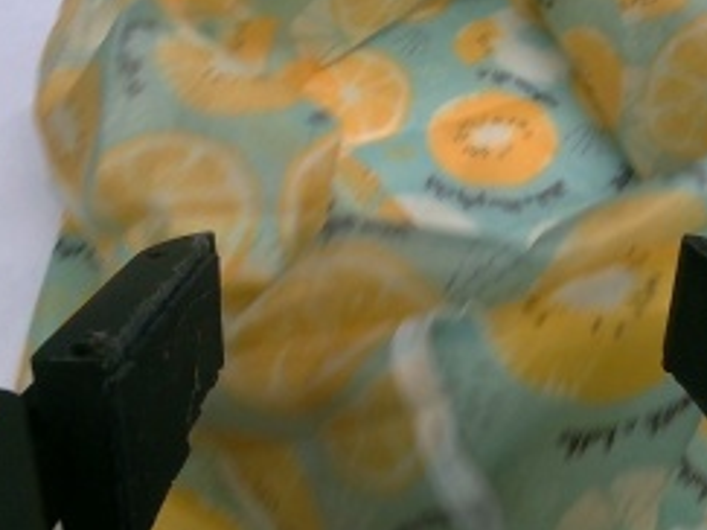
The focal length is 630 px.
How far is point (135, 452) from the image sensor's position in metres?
0.072

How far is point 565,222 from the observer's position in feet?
0.433

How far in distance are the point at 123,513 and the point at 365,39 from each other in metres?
0.217

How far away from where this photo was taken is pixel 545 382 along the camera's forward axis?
0.119m

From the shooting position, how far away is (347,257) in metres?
0.135

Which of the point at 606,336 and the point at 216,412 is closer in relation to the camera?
the point at 606,336

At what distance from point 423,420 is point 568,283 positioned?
0.042 meters

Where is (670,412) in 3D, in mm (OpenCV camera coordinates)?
(64, 30, 125)

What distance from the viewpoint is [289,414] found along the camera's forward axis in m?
0.132

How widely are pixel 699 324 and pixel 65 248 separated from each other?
0.188 metres

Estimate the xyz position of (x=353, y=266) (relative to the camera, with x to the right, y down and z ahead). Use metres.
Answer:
(0.000, 0.000, 0.134)

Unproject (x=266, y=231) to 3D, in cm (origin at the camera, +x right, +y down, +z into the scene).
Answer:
(-2.1, -0.9, 15.9)

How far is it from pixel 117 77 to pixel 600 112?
0.172 meters

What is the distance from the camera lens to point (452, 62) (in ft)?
0.822

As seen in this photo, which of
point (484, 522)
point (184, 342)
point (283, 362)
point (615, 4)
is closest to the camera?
point (184, 342)

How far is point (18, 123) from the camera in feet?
0.814

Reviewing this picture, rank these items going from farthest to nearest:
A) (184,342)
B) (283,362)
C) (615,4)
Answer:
(615,4) → (283,362) → (184,342)

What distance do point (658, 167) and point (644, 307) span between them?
0.344 ft

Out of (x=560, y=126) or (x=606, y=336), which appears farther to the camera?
(x=560, y=126)

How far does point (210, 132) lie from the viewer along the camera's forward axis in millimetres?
166

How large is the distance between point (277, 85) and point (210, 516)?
0.115m

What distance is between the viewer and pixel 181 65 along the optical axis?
174mm
